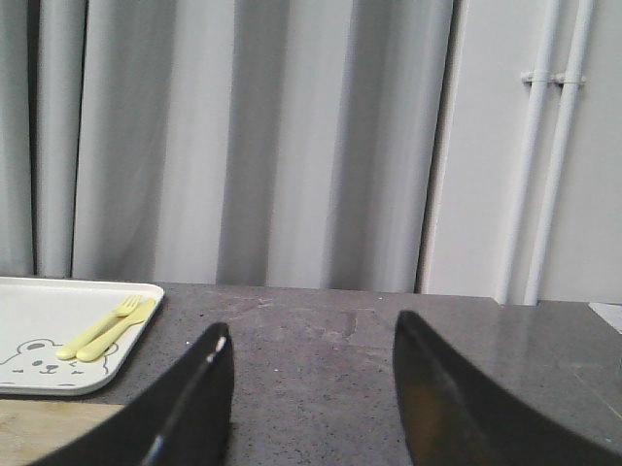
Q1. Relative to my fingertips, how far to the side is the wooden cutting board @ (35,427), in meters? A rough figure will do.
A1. left by 0.22 m

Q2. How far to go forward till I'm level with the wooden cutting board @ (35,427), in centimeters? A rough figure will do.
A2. 20 cm

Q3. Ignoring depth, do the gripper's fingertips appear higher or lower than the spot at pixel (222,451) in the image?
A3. higher

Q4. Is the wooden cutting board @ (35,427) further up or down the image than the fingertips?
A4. down

